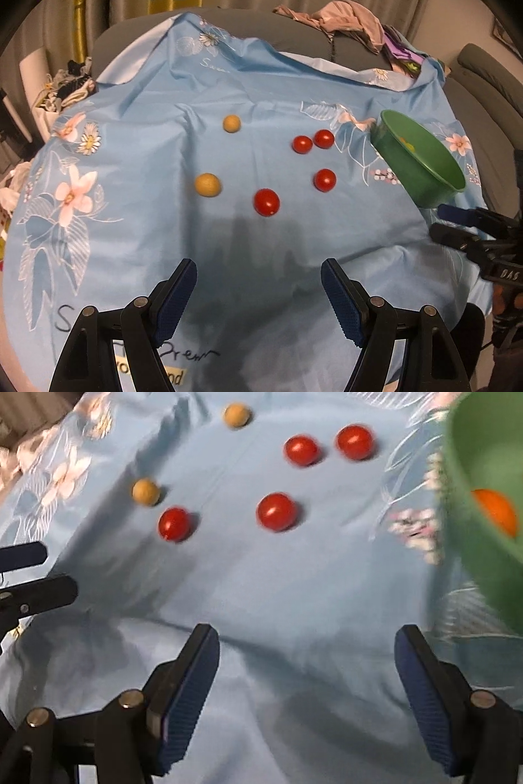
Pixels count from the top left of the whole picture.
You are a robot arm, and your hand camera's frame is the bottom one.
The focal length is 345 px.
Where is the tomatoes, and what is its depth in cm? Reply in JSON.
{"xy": [277, 512], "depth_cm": 23.7}
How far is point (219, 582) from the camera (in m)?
0.230
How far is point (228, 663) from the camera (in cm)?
15.9
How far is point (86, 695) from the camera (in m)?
0.184
